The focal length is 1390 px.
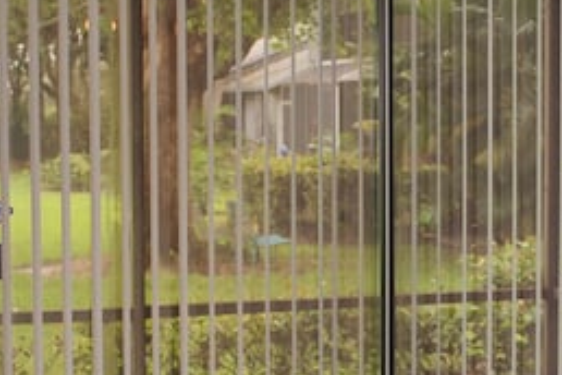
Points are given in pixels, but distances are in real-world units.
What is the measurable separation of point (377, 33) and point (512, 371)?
3.40 feet

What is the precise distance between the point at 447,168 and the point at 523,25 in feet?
1.52

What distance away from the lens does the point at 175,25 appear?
12.0ft

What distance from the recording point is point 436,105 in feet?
12.5

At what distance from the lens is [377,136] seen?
3797 mm

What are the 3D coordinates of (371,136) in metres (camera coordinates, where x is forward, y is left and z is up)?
(3.80, -0.25, 0.14)

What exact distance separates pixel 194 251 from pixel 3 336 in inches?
20.8

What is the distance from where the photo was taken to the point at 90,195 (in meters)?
3.62

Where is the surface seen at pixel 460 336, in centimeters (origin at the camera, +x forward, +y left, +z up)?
(389, -51, -42)

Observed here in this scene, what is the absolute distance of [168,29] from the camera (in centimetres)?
365

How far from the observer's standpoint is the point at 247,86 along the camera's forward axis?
146 inches

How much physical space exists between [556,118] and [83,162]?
1.33 meters

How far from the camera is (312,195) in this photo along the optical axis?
3.76 m

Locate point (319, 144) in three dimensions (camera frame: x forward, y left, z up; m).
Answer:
(3.75, -0.10, 0.11)

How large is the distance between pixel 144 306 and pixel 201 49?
0.69m

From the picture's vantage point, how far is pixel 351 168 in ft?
12.4

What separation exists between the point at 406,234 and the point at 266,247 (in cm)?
40

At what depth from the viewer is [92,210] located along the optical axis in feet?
11.9
